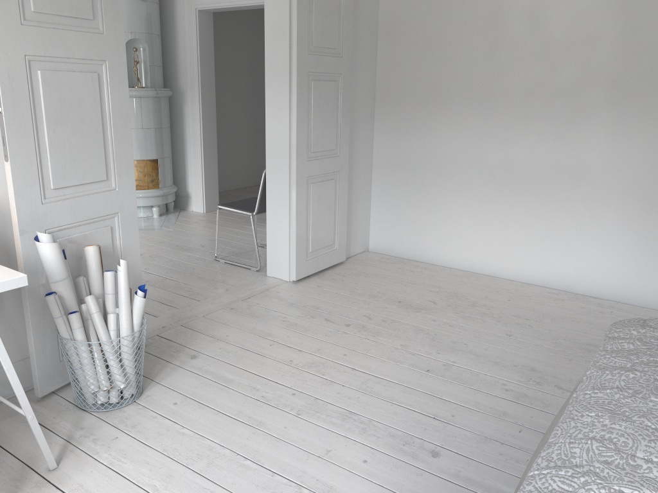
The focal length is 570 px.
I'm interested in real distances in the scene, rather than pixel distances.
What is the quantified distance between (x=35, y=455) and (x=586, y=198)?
3.60 m

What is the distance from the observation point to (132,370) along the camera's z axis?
8.50 ft

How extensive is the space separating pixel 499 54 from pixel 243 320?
2607 millimetres

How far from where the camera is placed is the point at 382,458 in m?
2.22

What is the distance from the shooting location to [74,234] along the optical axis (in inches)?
103

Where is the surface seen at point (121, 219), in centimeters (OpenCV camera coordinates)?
(-103, -13, 284)

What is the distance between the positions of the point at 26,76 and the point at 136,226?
2.97 ft

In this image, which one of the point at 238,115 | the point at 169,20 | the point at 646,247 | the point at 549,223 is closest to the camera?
the point at 646,247

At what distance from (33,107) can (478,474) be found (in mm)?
2282

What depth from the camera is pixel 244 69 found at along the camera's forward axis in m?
7.67

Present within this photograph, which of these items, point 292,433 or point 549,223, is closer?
point 292,433

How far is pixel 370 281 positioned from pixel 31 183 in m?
2.49

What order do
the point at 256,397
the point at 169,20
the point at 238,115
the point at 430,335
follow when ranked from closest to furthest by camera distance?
the point at 256,397 → the point at 430,335 → the point at 169,20 → the point at 238,115

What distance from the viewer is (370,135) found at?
189 inches

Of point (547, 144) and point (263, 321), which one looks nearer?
point (263, 321)

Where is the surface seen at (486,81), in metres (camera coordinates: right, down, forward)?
(1.16, -1.20, 4.20)

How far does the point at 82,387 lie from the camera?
8.08 feet

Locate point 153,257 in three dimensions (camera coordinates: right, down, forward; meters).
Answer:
(-1.46, 0.11, 4.72)

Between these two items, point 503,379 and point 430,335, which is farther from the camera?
point 430,335

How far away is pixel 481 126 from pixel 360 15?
49.6 inches

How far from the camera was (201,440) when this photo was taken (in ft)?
7.57

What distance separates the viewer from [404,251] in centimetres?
489

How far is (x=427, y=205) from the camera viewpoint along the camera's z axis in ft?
15.4
